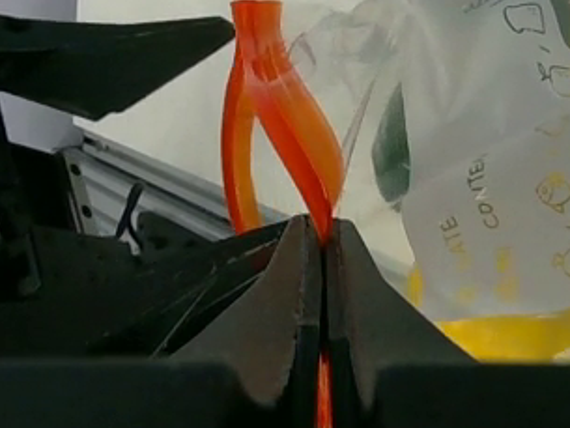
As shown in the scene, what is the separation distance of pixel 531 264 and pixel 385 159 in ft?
0.171

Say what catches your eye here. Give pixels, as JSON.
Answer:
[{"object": "zipper", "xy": [273, 118]}]

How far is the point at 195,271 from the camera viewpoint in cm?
24.0

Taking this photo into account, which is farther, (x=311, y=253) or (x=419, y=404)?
(x=311, y=253)

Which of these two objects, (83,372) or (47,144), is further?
(47,144)

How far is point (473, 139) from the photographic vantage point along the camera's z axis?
0.207m

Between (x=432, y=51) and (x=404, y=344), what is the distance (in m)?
0.142

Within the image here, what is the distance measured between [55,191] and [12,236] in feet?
0.168

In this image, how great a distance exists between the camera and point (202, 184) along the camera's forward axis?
2.176 feet

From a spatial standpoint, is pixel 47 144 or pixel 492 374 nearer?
pixel 492 374

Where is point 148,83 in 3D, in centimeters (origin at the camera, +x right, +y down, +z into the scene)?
(-5.6, -5.5, 30.4)

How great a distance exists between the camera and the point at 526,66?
0.691 ft

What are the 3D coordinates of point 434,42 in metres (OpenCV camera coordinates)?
(0.044, -0.050, 0.208)

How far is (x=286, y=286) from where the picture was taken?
0.103m

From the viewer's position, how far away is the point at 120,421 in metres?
0.034

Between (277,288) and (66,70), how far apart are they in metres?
0.205

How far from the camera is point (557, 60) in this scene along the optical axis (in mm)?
212

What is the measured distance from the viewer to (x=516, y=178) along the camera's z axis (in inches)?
8.24
